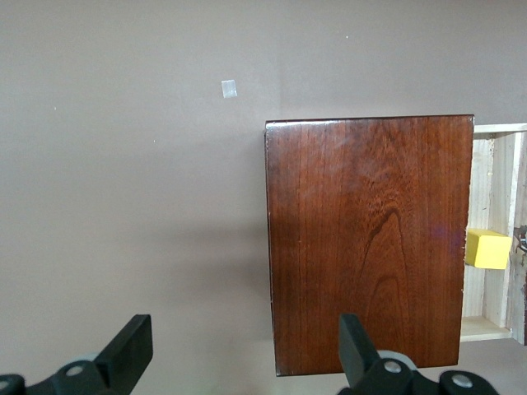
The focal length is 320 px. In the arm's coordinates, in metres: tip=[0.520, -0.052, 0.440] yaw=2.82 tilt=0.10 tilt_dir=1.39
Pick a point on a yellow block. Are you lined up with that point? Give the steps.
Yellow block: at (487, 246)
Spot straight below the gripper: (257, 190)
Gap right in the picture ≈ 0.334 m
Gap up in the picture ≈ -0.065 m
Picture right, in the arm's axes = (cos(yaw), sin(yaw)) = (cos(2.82), sin(2.82)) = (-0.949, 0.316)
Picture up, in the arm's axes = (-sin(yaw), cos(yaw)) = (-0.316, -0.949)
Move = gap right · picture right + gap up · picture up = 0.334 · (-0.949, 0.316) + (-0.065) · (-0.316, -0.949) = (-0.296, 0.167) m
Target = tip + move = (0.520, -0.052) + (-0.296, 0.167) = (0.224, 0.115) m
Length of the move = √((-0.296)² + 0.167²) = 0.340 m
Lined up (within 0.02 m)? 0.340 ≥ 0.02, so no
